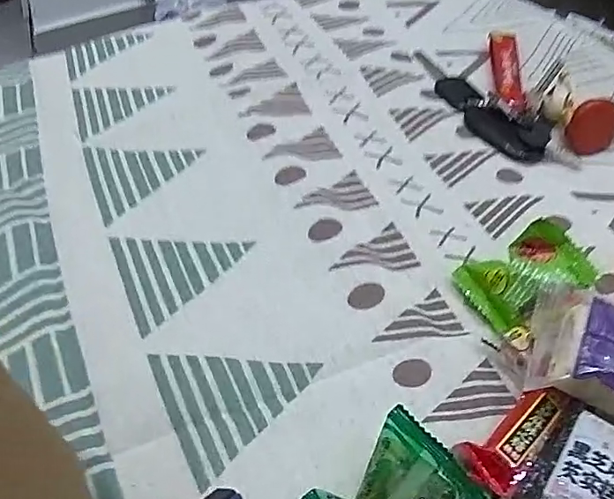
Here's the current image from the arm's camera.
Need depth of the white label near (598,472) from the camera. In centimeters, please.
21.9 cm

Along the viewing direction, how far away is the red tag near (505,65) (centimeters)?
44.2 cm

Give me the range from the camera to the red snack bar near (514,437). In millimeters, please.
246 mm

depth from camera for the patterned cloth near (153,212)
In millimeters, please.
359 mm

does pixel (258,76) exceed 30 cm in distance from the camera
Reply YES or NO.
YES

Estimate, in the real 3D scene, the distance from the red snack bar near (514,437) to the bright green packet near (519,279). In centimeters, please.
8.2 cm

